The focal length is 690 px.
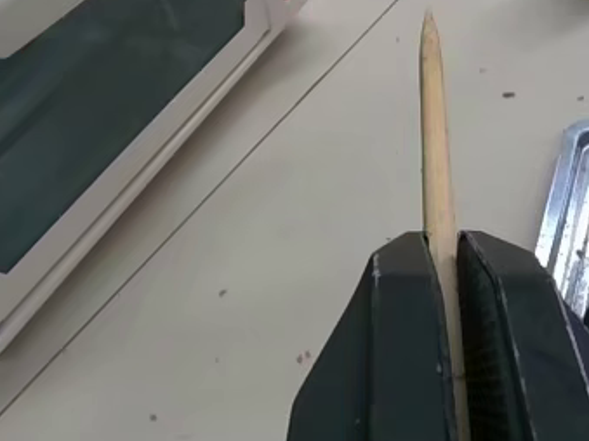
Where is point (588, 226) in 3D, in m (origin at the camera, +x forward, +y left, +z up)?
(0.320, -0.144, -0.003)

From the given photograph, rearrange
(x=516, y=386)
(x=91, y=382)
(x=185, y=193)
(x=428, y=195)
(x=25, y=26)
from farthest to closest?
(x=185, y=193) > (x=91, y=382) > (x=25, y=26) > (x=428, y=195) > (x=516, y=386)

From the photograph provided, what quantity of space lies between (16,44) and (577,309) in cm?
26.0

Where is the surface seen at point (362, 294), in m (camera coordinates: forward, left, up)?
(0.078, -0.008, -0.009)

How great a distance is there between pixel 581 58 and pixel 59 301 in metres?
0.34

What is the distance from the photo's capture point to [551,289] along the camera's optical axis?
0.240ft

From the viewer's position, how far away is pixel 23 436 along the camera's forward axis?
0.33 metres

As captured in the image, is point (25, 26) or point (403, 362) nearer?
point (403, 362)

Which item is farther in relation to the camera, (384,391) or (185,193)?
(185,193)

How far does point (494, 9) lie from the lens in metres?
0.47

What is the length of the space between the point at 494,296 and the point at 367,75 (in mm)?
396

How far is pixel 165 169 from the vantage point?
42.4 centimetres

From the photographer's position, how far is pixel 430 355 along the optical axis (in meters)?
0.07

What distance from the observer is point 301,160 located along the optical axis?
41.1 cm

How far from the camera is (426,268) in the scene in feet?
0.26

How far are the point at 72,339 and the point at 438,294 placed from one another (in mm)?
314

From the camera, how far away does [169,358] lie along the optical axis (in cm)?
33.5

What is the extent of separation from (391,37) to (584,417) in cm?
44.4

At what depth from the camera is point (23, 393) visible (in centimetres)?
34.4

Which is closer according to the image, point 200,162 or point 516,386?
point 516,386

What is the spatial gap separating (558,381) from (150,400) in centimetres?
28.3

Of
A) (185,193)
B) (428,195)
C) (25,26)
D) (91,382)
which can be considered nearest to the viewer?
(428,195)

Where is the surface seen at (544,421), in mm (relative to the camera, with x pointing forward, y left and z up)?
(59, -22, -18)
